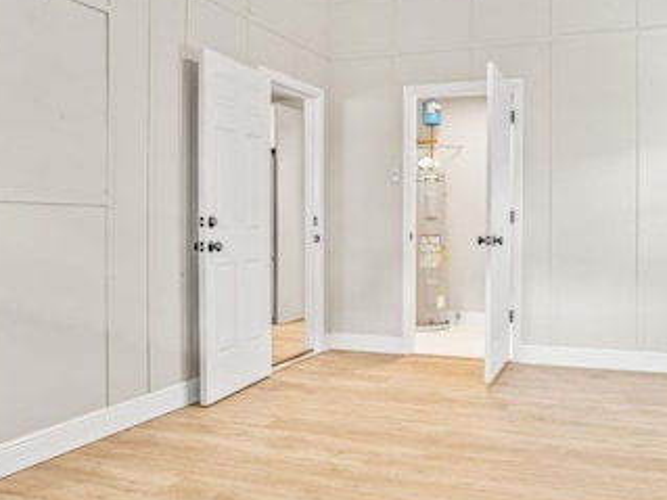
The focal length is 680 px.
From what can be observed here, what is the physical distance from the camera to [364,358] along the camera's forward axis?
5.46 metres

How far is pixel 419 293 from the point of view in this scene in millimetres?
7006

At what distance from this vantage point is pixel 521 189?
16.8 ft

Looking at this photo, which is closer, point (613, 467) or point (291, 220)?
point (613, 467)

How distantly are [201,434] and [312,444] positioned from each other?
62 centimetres

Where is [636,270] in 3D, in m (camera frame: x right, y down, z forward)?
(2.25, 0.16, 4.79)

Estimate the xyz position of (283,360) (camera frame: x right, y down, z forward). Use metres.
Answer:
(-0.36, 0.85, 5.37)

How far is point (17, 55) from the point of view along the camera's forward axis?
3173 millimetres

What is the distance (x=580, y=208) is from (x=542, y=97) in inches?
35.9

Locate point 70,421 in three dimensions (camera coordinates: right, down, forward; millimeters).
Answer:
(-1250, 820, 3505)

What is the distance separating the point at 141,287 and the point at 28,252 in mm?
745

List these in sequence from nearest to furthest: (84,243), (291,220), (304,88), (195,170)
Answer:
(84,243) → (195,170) → (304,88) → (291,220)

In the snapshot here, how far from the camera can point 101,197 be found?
3.64m

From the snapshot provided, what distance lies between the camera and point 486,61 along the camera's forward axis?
5.22m

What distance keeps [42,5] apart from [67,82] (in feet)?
1.19

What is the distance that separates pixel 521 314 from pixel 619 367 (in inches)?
32.2

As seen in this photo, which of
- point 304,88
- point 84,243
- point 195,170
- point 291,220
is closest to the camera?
point 84,243

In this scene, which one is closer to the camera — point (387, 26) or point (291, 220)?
point (387, 26)

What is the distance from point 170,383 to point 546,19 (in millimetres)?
3729

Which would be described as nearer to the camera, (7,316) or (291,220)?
(7,316)

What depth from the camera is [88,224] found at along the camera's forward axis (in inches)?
141

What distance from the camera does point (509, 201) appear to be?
4.99 meters

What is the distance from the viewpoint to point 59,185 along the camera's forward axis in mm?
3405
